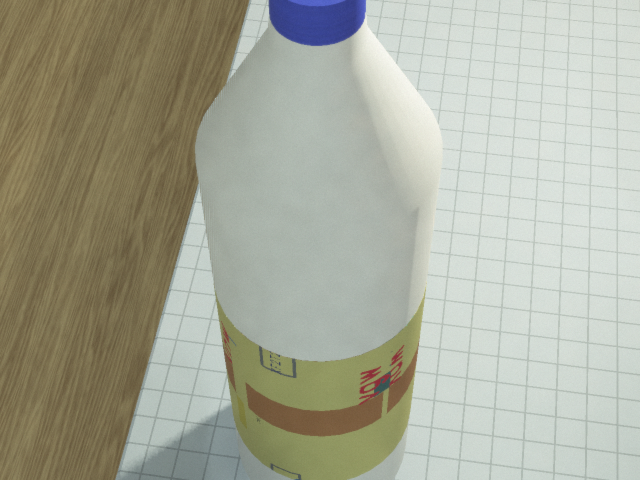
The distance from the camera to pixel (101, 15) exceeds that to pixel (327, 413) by 135 cm.
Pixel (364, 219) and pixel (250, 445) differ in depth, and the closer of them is pixel (364, 219).
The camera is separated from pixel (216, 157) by 38 cm.
